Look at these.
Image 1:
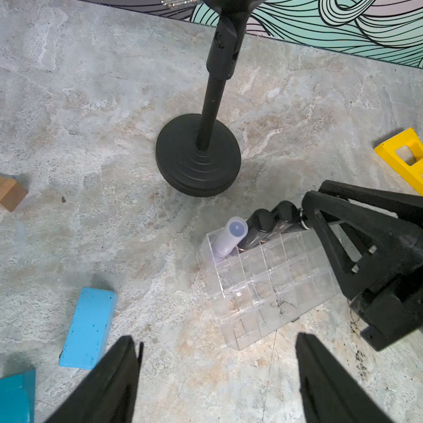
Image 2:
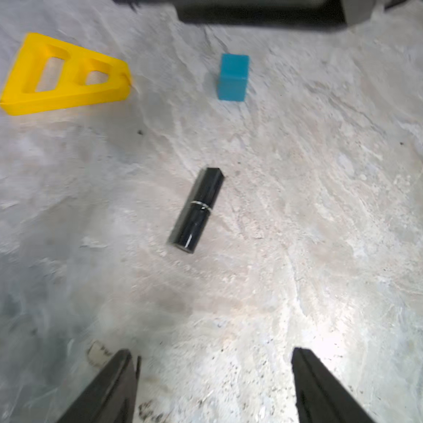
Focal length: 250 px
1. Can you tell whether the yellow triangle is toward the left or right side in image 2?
left
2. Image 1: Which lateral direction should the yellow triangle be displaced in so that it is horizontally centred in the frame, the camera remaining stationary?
left
